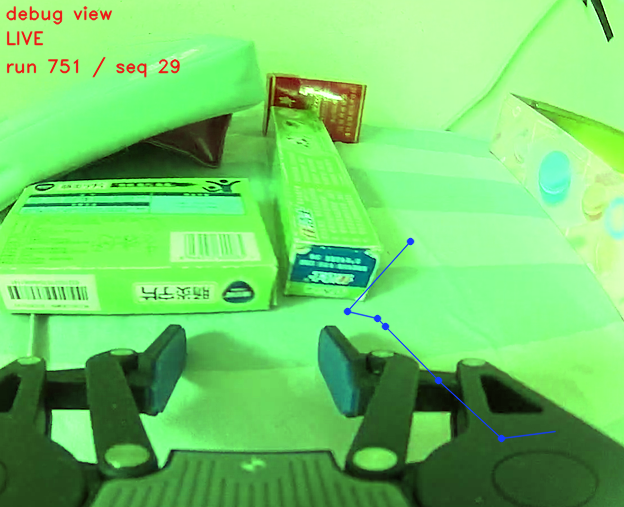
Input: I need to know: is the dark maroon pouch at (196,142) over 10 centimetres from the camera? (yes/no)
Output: yes
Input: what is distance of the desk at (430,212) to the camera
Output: about 28.1 centimetres
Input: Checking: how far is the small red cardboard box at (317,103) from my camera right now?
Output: about 34.2 centimetres
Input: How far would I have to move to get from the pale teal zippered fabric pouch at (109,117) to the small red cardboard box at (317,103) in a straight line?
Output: about 18.9 centimetres
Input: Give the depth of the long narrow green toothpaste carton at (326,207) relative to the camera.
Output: about 20.2 centimetres
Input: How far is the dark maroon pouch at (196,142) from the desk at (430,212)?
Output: about 16.7 centimetres
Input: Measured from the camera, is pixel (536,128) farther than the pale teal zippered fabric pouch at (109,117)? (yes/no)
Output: yes
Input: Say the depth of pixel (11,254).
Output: about 13.9 centimetres
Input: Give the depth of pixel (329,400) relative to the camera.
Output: about 15.3 centimetres
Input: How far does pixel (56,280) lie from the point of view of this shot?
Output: about 14.3 centimetres
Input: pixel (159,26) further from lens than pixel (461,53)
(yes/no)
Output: no
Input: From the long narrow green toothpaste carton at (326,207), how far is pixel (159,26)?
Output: about 26.0 centimetres
